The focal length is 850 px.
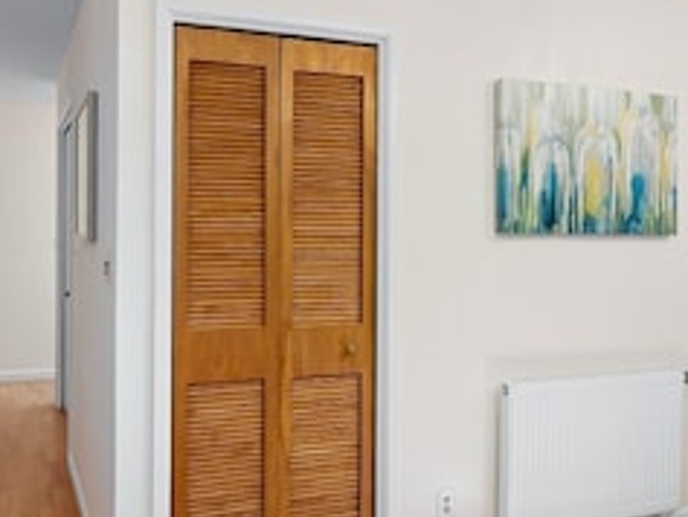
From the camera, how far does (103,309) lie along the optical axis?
314cm

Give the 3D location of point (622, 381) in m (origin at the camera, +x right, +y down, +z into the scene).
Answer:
(1.15, 0.50, 3.50)

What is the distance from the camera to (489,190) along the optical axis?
3.31 metres

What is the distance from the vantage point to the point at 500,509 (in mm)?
3354

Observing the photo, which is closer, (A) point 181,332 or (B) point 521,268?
(A) point 181,332

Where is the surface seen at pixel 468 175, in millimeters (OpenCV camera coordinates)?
(490, -329, 3282)

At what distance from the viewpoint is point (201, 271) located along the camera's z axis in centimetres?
289

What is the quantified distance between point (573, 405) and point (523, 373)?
23cm

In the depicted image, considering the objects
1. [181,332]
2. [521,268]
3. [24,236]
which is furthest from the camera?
[24,236]

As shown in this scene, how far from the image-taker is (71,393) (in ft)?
15.8

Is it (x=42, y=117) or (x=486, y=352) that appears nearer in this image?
(x=486, y=352)

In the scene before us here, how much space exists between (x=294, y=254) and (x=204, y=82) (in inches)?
26.6

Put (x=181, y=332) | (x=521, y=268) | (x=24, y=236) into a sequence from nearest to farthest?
1. (x=181, y=332)
2. (x=521, y=268)
3. (x=24, y=236)

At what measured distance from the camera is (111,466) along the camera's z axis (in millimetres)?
2828

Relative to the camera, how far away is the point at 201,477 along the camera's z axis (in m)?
2.91

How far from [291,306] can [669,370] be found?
5.86 feet

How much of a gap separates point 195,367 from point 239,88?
0.96 meters

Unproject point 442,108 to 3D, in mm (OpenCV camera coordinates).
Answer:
(383, -581, 3227)

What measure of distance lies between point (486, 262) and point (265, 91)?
110 centimetres

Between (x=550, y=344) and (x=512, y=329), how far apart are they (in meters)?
0.20

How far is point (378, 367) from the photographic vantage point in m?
3.15

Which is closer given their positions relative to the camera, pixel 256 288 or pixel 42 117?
pixel 256 288

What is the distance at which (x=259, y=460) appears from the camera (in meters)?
3.01
